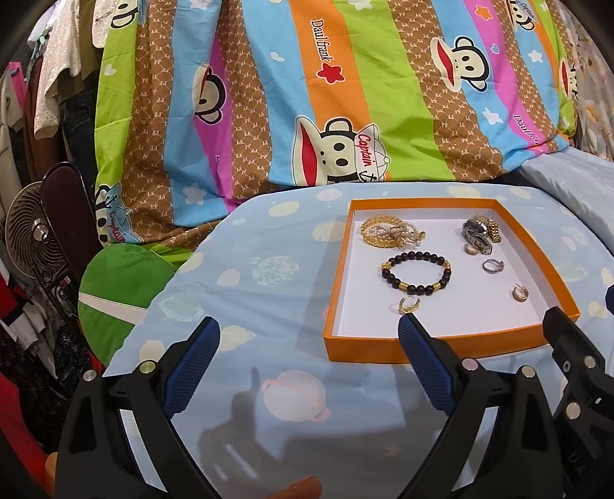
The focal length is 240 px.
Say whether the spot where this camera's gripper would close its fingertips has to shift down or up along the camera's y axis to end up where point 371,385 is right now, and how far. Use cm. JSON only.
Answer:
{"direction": "down", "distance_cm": 5.6}

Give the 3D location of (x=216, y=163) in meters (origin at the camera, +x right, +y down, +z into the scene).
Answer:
(-0.240, -0.227, 0.566)

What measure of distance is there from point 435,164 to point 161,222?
65.7 centimetres

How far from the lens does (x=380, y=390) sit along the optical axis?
130 mm

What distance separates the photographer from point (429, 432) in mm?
96

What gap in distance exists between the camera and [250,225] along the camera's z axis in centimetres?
36.2

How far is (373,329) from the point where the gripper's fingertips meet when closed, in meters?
0.073

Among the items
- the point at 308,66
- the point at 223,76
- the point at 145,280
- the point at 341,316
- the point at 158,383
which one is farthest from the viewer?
the point at 223,76

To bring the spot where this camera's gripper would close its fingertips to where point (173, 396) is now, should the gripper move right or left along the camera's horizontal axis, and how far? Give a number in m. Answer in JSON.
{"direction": "left", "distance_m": 0.043}

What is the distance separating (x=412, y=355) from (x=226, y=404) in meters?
0.133

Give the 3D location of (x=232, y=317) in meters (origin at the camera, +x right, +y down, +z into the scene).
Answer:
(-0.070, 0.065, 0.211)

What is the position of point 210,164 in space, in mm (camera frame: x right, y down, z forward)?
(-254, -223, 557)

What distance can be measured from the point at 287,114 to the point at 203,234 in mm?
351

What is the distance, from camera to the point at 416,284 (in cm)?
19.9

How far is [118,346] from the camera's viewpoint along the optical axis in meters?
0.318

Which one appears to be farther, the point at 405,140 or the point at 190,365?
the point at 405,140

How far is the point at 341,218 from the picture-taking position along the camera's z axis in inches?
12.88

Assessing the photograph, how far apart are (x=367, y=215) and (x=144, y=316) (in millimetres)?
311

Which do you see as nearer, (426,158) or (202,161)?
(426,158)

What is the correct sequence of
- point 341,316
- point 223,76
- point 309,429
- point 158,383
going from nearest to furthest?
point 158,383
point 309,429
point 341,316
point 223,76

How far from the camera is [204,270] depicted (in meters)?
0.285

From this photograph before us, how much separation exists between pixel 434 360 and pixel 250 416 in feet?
0.420

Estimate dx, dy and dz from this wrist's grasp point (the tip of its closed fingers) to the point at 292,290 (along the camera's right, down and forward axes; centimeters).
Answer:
(-1.3, 0.5, 9.7)

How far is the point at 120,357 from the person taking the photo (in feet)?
0.586

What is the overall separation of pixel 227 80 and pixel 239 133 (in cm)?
18.8

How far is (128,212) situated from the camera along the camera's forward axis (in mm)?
426
